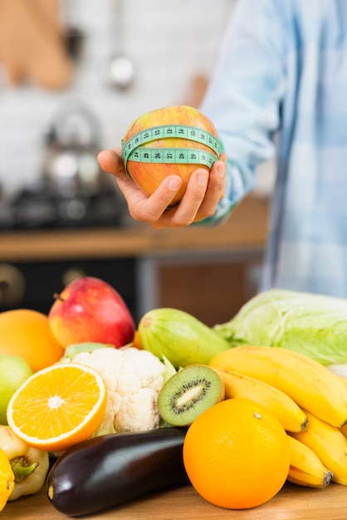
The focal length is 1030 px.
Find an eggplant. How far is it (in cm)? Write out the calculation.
Position in the image: (116, 470)
Edge pixels: (46, 492), (181, 448)
Size in pixels = sqrt((181 - 46)**2 + (492 - 448)**2) = 142 px
Actual size ~ 10.7 cm
Depth = focal length * actual size / size in pixels = 1030 * 10.7 / 142 = 77.6 cm
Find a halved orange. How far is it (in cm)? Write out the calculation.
Position in the image: (58, 406)
Edge pixels: (12, 429), (104, 382)
Size in pixels = sqrt((104 - 12)**2 + (429 - 382)**2) = 103 px
Actual size ~ 8.1 cm
Depth = focal length * actual size / size in pixels = 1030 * 8.1 / 103 = 81.0 cm
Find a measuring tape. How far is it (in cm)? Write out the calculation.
Position in the image: (171, 153)
Edge pixels: (122, 147), (220, 145)
Size in pixels = sqrt((220 - 122)**2 + (147 - 145)**2) = 98 px
Actual size ~ 8.3 cm
Depth = focal length * actual size / size in pixels = 1030 * 8.3 / 98 = 87.2 cm
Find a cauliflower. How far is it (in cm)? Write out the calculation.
Position in the image: (126, 386)
Edge pixels: (105, 345), (149, 429)
Size in pixels = sqrt((149 - 105)**2 + (429 - 345)**2) = 95 px
Actual size ~ 7.8 cm
Depth = focal length * actual size / size in pixels = 1030 * 7.8 / 95 = 84.6 cm
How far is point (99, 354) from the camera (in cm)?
88.8
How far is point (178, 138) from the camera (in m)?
0.869
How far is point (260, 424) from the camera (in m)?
0.770
